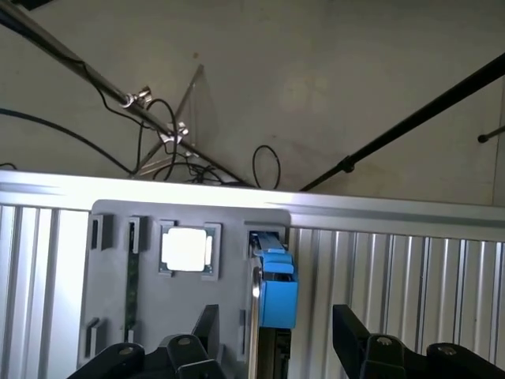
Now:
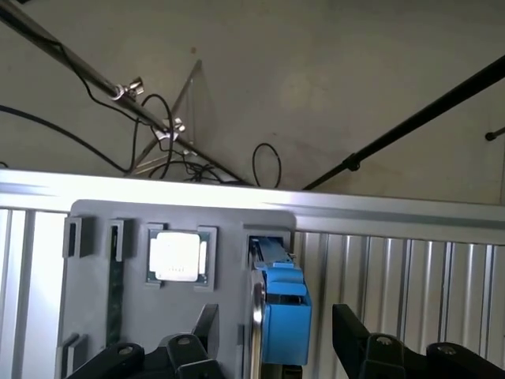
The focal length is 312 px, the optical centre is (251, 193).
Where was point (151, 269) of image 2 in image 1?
[163, 260]
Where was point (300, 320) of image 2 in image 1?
[289, 293]
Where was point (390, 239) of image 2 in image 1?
[375, 234]
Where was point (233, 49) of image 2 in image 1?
[234, 54]
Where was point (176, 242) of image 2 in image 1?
[185, 236]
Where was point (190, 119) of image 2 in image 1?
[192, 122]
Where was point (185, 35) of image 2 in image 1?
[187, 40]
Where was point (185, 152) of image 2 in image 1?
[188, 154]
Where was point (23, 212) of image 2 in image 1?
[49, 210]
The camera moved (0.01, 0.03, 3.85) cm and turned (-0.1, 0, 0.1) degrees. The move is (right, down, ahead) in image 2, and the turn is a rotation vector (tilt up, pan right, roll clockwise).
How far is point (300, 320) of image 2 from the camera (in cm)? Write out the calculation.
Same point in image 1: (289, 293)
Lens distortion: small
Corrected for the turn = (289, 293) rotated by (0.1, 0, -0.1) degrees = (289, 292)
Parallax in y = 292 − 320 = -28 px
Pixels from centre = 292 − 193 = 99 px
Depth = (focal length × move down − pixels from centre × move ahead) / parallax = (312 × 0.03 − 99 × 3.85) / (-28) = (9.36 − 381.15) / (-28) = -371.79 / (-28) = 13.3 cm
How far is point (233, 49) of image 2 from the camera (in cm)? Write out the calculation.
Same point in image 1: (234, 54)
Lens distortion: small
Corrected for the turn = (234, 54) rotated by (0.1, 0, -0.1) degrees = (234, 53)
Parallax in y = 53 − 49 = 4 px, too small to triangulate
Estimated depth ≈ 114.3 cm
